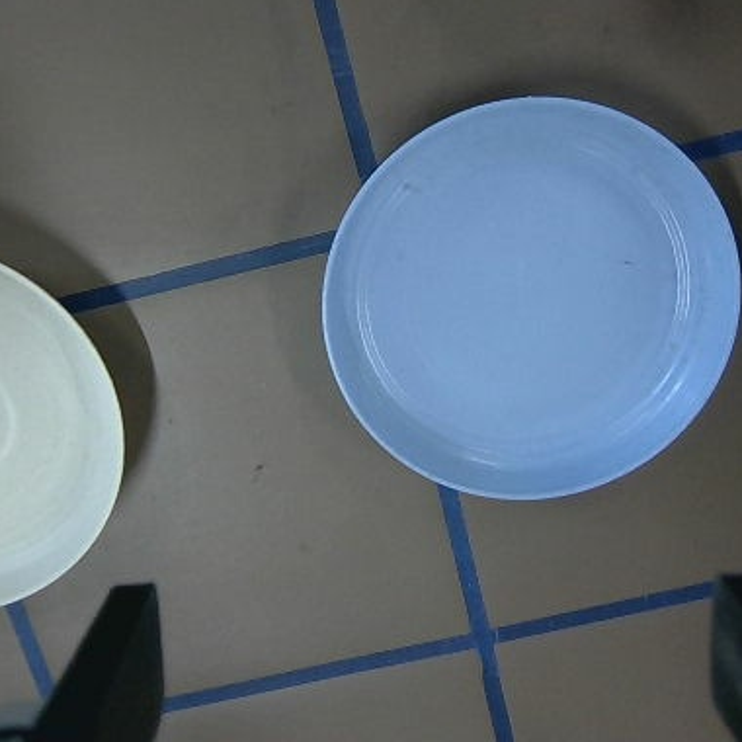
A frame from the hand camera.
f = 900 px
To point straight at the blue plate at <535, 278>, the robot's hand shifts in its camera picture up.
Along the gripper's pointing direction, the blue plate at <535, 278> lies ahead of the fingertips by 11.8 in.
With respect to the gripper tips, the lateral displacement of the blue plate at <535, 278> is 2.9 in to the right.
